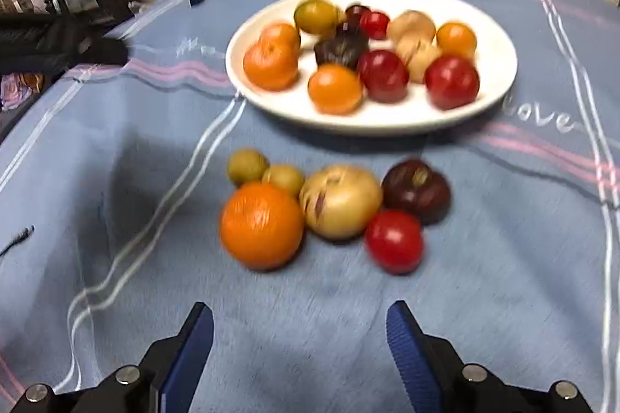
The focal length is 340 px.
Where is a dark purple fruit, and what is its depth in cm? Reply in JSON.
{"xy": [418, 189], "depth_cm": 17.7}
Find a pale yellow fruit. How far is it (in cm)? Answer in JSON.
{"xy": [340, 202], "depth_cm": 16.7}
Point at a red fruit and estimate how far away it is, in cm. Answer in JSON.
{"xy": [394, 241], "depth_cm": 15.9}
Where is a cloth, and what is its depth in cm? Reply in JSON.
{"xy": [551, 304], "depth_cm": 14.2}
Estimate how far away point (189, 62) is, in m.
0.327
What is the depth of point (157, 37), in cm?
39.9
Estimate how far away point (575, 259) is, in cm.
15.1
